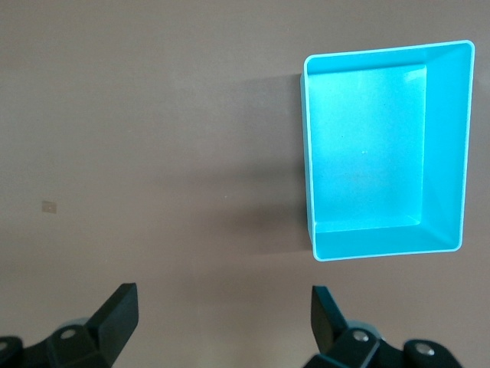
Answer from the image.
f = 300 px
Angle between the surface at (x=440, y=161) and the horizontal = 87 degrees
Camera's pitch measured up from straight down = 12 degrees
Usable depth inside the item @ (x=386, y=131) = 9.9cm
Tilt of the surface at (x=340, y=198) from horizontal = 0 degrees
